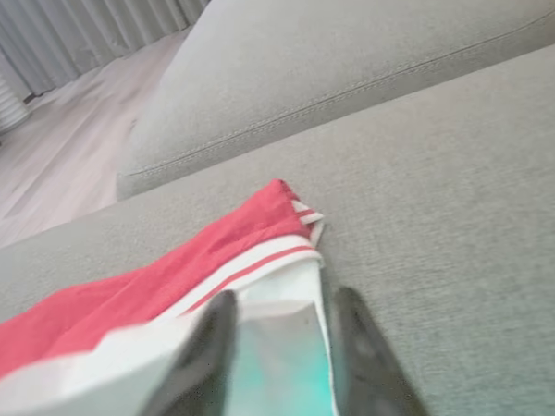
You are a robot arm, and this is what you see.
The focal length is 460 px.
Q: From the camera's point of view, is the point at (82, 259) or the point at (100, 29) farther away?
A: The point at (100, 29)
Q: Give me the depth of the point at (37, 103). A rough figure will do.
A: 3.53 m
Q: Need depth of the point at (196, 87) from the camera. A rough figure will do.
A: 0.59 m
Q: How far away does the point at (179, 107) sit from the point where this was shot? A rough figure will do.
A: 0.57 m
